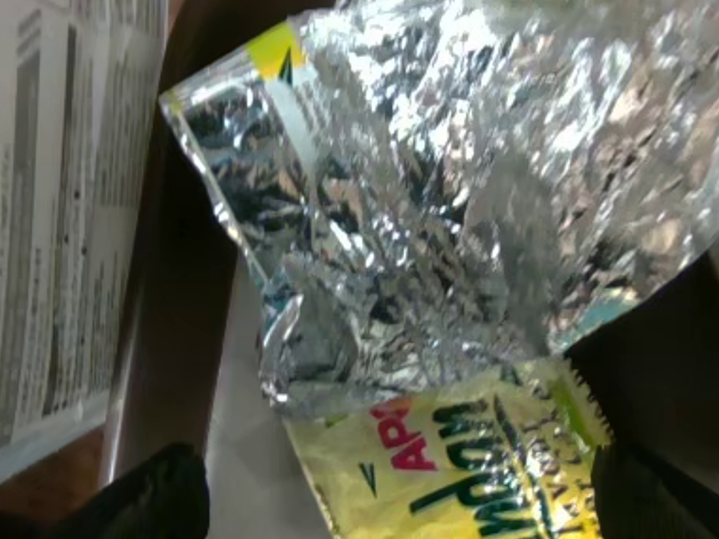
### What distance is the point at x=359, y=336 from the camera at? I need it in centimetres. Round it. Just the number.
9

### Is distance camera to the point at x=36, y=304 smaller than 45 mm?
No

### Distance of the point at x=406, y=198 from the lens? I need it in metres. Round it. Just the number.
0.09

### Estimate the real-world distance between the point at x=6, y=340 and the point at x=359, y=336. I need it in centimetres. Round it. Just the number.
5

